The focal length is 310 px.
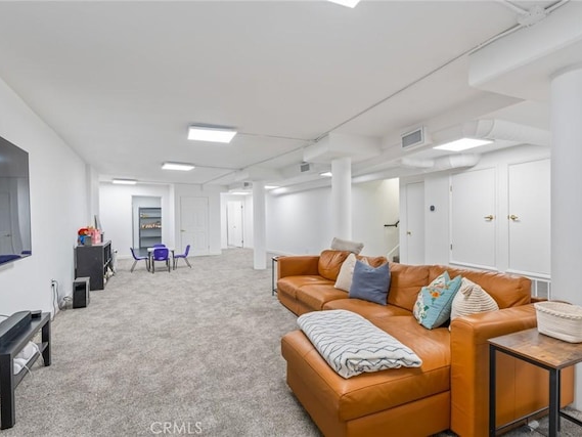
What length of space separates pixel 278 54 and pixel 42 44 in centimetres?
161

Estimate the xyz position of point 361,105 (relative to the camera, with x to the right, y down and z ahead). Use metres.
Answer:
(0.77, -1.21, 3.35)

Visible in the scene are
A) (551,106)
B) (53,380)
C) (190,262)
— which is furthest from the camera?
(190,262)

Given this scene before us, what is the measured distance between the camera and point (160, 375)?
2610 millimetres

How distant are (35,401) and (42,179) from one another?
254 centimetres

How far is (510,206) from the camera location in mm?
4836

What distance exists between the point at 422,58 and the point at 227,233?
12164mm

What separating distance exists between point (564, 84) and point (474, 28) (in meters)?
0.68

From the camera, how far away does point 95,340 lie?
3386mm

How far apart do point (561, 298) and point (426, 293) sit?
2.72 ft

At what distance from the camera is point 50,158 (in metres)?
4.14

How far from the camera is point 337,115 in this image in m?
3.65

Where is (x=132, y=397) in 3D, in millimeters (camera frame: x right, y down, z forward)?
(-1139, 1289, 2292)

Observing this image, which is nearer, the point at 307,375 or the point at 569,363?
the point at 569,363

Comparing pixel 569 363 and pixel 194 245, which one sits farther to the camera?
pixel 194 245

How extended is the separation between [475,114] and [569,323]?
237cm

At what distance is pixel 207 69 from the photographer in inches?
99.7

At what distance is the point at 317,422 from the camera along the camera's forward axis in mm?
1830

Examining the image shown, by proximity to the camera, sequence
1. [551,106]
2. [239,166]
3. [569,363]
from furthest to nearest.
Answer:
[239,166]
[551,106]
[569,363]

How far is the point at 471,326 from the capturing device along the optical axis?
65.6 inches

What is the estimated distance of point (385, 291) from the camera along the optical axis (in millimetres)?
3028

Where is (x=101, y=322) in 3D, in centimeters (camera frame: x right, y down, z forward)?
(-234, 129, 395)

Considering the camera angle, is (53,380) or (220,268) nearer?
(53,380)
